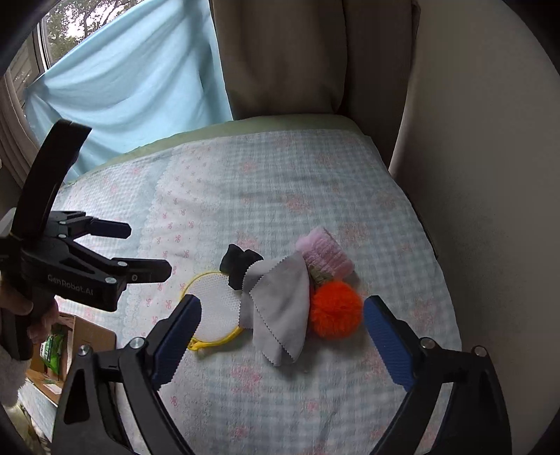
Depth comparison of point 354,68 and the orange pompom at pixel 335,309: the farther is point 354,68.
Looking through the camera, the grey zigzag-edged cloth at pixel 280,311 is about 0.234 metres away.
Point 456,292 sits 0.381 metres from the camera.
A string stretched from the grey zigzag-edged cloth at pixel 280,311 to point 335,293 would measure 0.066 metres.
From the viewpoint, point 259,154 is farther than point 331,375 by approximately 0.243 metres.
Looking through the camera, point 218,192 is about 0.416 metres away.
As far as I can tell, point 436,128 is 0.386 metres from the camera.
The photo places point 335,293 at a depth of 0.237 metres.
